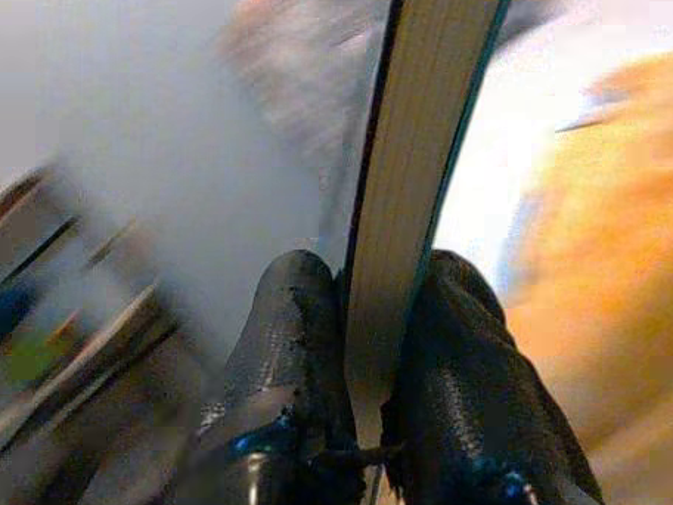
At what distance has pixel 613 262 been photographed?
0.274 meters

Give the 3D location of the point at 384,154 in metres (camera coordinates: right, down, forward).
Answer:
(0.005, -0.010, 0.062)

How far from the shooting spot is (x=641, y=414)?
0.234 meters

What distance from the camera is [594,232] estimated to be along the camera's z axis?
307mm

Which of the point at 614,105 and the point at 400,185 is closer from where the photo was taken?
the point at 400,185

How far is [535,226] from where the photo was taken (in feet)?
1.167

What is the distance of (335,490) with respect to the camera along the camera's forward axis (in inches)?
2.47

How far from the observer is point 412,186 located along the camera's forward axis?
6.4 centimetres

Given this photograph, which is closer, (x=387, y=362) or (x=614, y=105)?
(x=387, y=362)

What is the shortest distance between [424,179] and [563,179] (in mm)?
358

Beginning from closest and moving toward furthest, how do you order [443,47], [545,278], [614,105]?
[443,47], [545,278], [614,105]

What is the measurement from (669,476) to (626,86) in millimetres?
343

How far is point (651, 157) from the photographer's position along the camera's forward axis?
1.128ft

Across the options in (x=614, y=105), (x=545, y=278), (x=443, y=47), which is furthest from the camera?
(x=614, y=105)

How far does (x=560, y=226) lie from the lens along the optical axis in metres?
0.335

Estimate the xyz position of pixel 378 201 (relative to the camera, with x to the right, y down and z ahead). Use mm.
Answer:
(5, -6, 65)

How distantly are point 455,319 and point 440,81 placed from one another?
0.029 metres

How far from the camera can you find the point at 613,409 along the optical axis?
237 mm

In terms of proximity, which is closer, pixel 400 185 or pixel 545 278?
pixel 400 185

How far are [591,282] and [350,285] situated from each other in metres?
0.231

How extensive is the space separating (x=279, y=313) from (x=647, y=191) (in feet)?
0.958

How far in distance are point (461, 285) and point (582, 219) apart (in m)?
0.274

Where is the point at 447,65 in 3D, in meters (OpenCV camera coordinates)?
(0.011, -0.018, 0.058)
